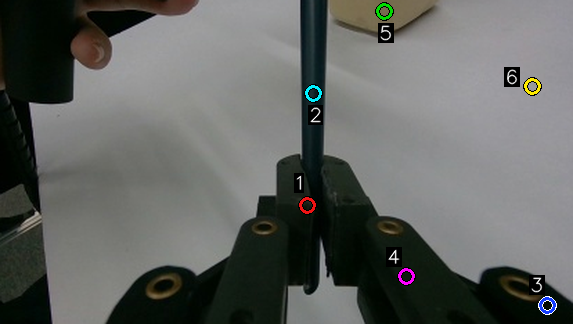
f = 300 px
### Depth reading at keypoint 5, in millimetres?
241 millimetres from the camera.

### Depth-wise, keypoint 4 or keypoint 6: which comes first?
Keypoint 4 is nearer the lens.

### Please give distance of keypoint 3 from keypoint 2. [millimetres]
The distance is about 63 millimetres.

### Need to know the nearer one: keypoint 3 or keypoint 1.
Keypoint 3, by the look of it.

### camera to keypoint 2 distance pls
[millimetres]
Approximately 80 millimetres.

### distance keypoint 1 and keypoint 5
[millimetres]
Just about 224 millimetres.

